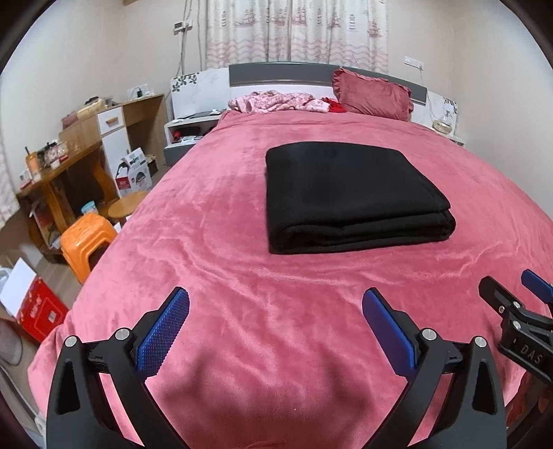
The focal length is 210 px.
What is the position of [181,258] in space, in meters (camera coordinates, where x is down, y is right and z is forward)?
(0.038, -0.126, 0.261)

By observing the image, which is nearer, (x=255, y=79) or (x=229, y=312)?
(x=229, y=312)

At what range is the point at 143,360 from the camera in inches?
2.21

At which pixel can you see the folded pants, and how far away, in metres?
(352, 197), 0.259 metres

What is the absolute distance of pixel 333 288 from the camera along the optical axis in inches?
8.89

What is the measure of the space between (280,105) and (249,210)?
126.3 cm

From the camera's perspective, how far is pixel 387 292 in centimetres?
21.5

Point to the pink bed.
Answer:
[241, 276]

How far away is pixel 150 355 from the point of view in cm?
6.2

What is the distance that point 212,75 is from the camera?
4.495ft

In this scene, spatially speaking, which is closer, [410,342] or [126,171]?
[410,342]

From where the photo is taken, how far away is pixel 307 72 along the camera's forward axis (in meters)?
1.375

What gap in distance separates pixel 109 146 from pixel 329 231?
4.768 ft

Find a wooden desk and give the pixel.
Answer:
(65,165)

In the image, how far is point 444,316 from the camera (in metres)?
0.178

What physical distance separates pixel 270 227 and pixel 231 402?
0.628 feet

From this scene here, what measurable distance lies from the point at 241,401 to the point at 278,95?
1.560 m

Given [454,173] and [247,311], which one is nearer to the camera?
[247,311]

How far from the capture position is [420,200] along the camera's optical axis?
0.810 feet

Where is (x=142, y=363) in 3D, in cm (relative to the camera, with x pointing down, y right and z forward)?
(4.9, -4.9, 5.5)
